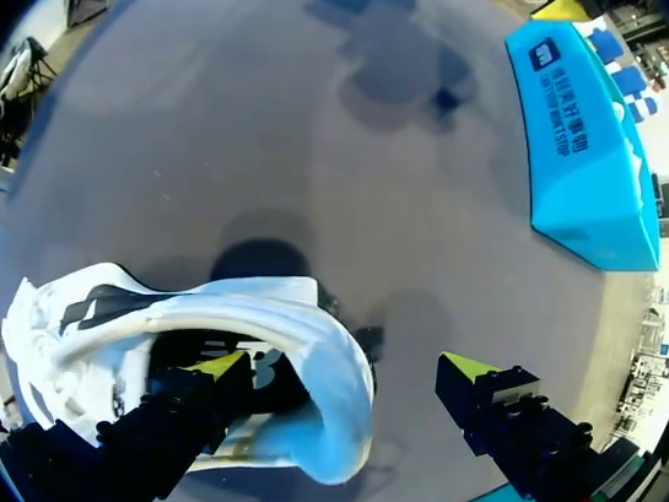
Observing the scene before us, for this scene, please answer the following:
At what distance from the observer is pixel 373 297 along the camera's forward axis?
18.7 cm

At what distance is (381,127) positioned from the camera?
0.644 ft

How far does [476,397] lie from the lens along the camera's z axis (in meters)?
0.063

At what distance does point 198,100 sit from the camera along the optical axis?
0.164 metres

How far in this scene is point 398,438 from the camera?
0.186m

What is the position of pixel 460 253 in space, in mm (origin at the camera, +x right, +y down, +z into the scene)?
(110, 1, 206)

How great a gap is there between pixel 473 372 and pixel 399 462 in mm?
198

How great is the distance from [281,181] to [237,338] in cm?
11.0

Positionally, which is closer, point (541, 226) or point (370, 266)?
point (370, 266)

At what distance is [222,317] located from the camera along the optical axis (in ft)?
0.287

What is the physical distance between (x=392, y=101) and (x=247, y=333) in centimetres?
21.6

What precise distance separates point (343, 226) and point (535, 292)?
0.240 meters

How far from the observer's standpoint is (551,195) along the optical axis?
0.204m

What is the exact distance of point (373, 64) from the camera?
0.655 ft

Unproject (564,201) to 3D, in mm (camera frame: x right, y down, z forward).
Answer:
(238, -55, 187)
